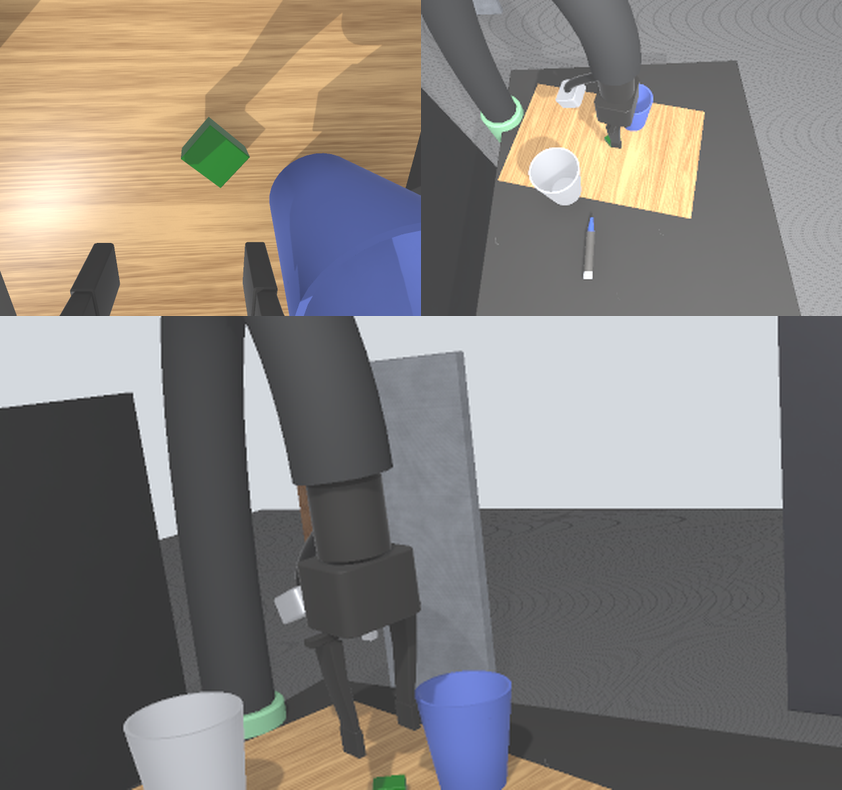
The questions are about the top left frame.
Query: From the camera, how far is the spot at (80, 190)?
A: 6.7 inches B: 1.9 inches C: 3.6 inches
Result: A
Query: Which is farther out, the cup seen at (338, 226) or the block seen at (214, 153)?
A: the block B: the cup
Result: A
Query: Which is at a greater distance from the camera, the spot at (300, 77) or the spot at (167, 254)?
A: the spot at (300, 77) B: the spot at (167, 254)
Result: B
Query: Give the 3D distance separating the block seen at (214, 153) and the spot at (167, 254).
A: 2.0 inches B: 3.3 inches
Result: B
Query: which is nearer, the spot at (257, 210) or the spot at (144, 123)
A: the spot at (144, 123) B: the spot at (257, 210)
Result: A
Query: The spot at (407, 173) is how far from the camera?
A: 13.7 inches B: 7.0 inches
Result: B
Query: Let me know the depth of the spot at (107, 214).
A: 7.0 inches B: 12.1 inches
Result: A
